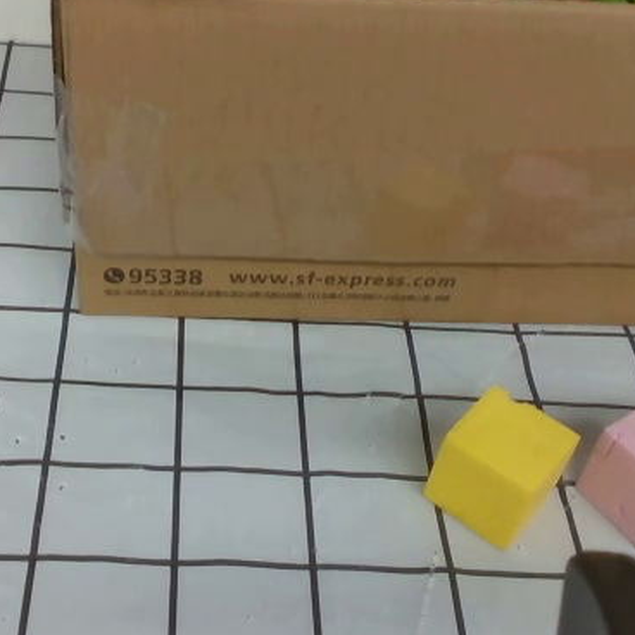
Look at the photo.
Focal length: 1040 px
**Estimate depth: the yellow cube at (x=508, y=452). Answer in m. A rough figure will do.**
0.37 m

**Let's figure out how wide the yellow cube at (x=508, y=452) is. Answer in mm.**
39 mm

